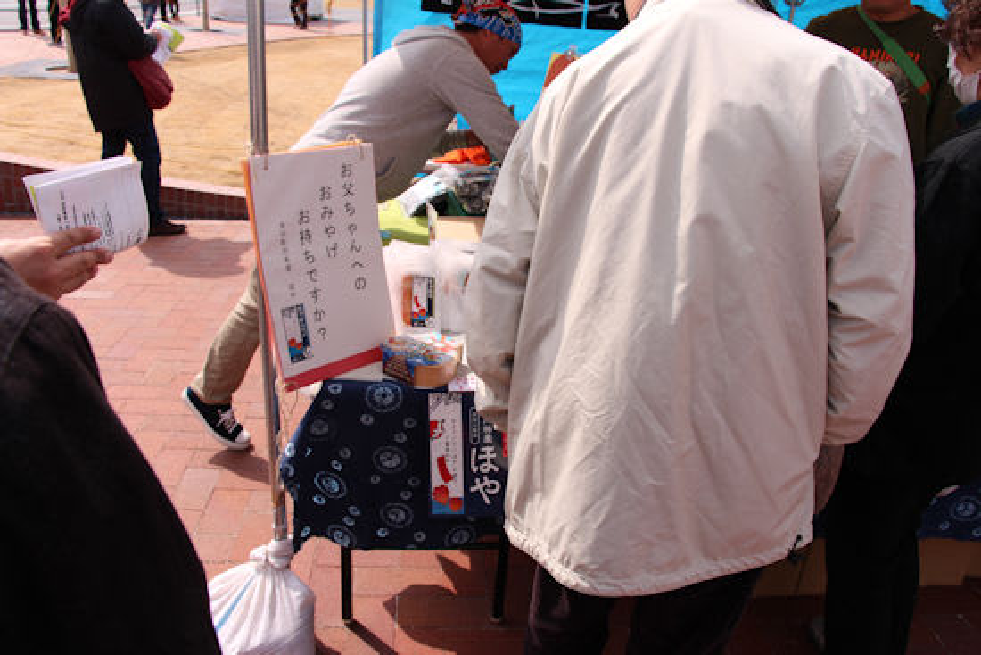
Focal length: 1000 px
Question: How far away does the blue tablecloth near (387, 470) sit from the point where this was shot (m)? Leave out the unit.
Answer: 1.969

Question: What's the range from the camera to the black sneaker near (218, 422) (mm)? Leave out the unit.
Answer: 2627

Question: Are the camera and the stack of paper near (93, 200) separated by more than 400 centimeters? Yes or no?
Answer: No

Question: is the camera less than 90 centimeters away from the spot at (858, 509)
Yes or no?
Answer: No

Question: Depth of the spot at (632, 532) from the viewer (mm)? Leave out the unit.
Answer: 1500

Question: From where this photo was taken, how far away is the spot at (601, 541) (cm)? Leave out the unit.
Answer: 150.5

